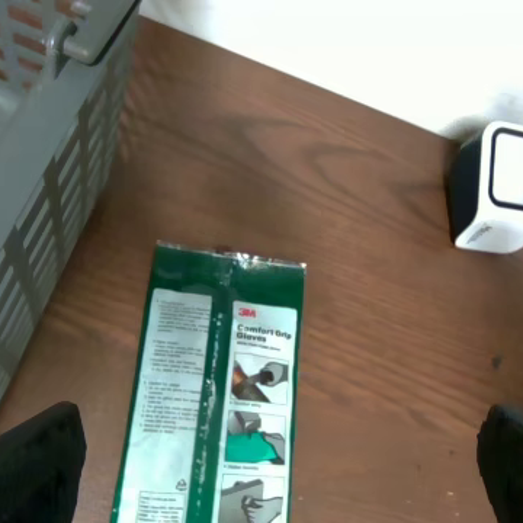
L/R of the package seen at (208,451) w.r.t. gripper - Left
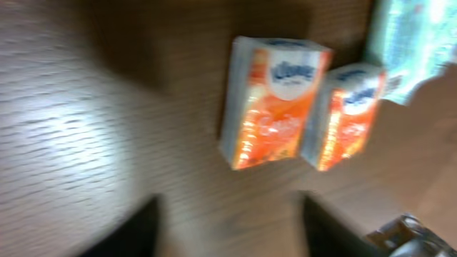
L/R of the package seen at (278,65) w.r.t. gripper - Right
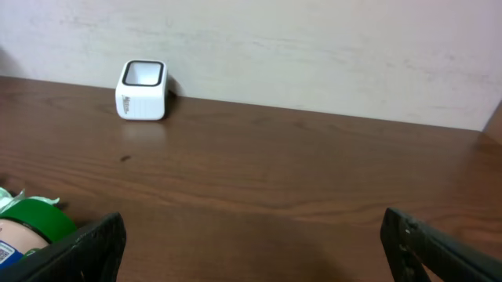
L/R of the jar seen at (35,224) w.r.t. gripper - Left
